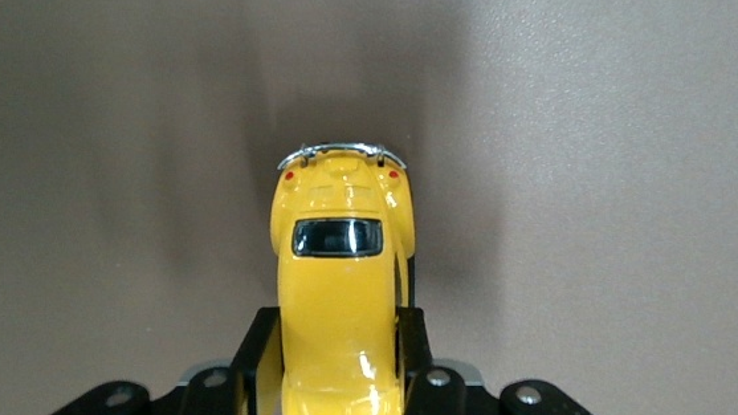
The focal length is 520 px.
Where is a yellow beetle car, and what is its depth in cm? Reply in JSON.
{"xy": [342, 219], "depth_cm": 14.5}
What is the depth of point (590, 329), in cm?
18.3
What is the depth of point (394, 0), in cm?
16.2
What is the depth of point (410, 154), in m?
0.173
